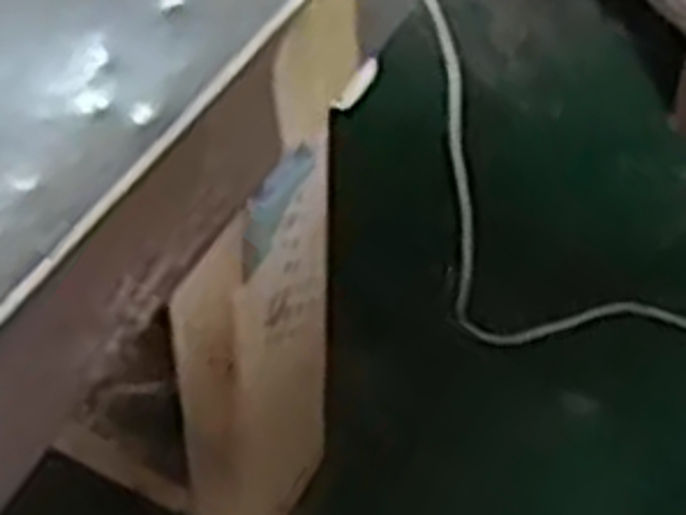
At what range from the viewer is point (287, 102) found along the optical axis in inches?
18.39

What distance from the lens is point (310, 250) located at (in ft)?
2.912

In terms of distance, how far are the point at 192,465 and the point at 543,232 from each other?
42.3cm

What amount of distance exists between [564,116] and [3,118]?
2.938 feet

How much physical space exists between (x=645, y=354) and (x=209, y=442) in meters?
0.370

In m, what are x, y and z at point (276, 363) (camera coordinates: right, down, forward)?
(-0.039, 0.062, 0.927)

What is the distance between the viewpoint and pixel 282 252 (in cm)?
85.5

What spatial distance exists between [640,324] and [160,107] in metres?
0.809

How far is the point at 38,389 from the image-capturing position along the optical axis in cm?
40.5

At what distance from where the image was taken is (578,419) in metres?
1.171

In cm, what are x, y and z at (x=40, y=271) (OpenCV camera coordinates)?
(-7.6, 0.3, 39.7)

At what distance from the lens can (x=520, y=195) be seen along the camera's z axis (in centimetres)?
129.7

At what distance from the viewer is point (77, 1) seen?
45.5cm

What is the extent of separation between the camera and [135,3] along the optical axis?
0.454m

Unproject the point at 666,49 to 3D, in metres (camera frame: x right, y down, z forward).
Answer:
(0.286, -0.183, 1.358)

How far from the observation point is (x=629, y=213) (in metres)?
1.278
